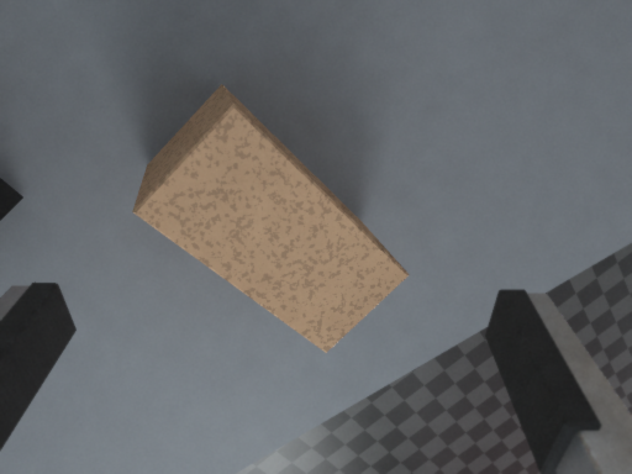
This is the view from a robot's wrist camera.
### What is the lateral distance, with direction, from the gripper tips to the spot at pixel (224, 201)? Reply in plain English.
About 2.0 cm to the left, I think.

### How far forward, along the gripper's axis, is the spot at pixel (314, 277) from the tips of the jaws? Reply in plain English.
Still 4.3 cm.

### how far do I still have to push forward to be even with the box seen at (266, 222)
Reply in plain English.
Looks like 4.2 cm.

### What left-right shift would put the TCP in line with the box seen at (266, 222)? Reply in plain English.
Maybe 0.8 cm to the left.

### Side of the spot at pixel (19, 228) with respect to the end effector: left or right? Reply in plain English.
For the spot at pixel (19, 228), it's left.

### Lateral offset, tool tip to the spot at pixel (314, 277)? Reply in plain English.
0.8 cm to the right or so.

